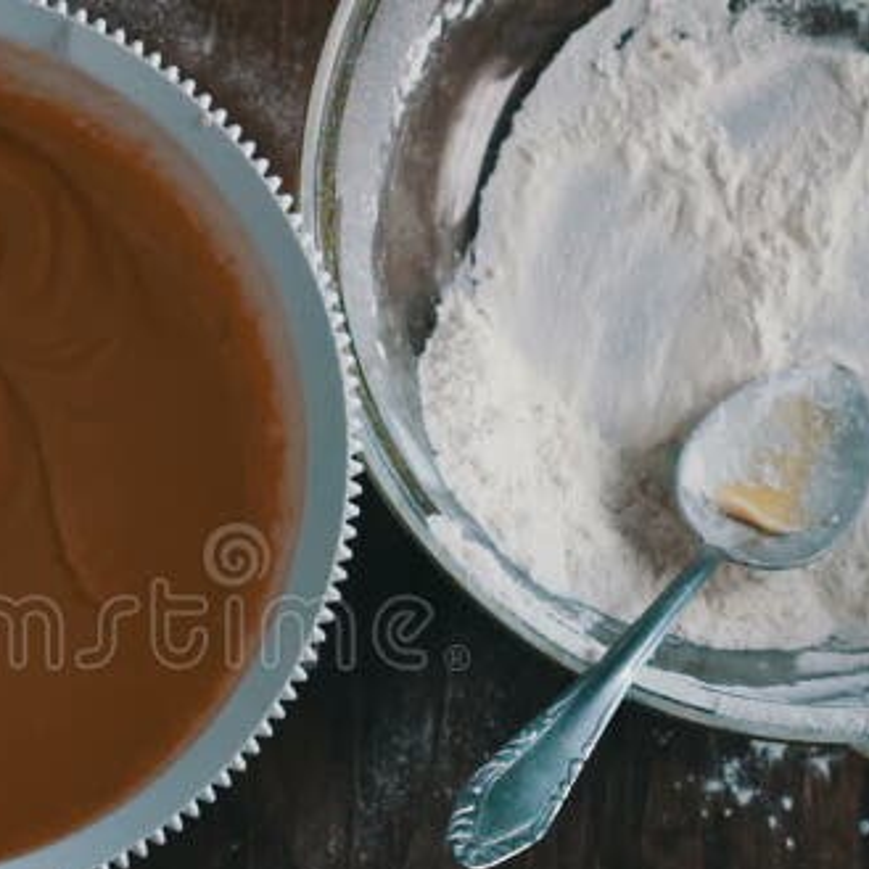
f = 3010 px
How far is the surface at (328, 101) from me, looking through this camera, in cm? Round it. Write numbers in words.
eighty-three centimetres
What depth would a depth sensor at the camera report for the spoon handle, in cm? Round it. Write numbers in words.
eighty-one centimetres
How far apart, point to point, are the spoon handle seen at (561, 740) and the surface at (392, 416), in cm? Round it. Write numbers in words.
ten centimetres
Can you estimate how far the surface at (740, 447) is from the surface at (410, 785), in cm? Round it. Write numbers in words.
thirteen centimetres
How far is the surface at (740, 447) from me, looking through this camera, in cm? Round it. Write numbers in words.
eighty-six centimetres
